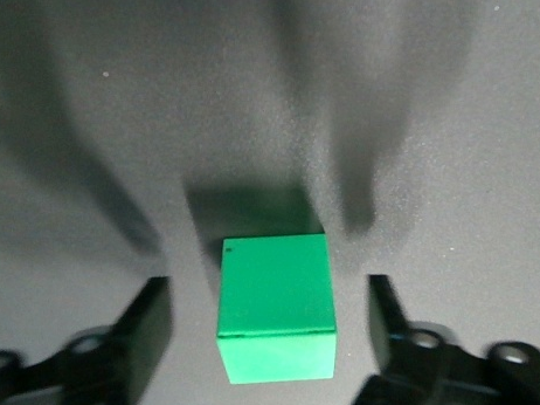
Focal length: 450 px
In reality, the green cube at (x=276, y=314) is 3.4 centimetres wide.
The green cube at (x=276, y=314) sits 13.2 centimetres from the camera.
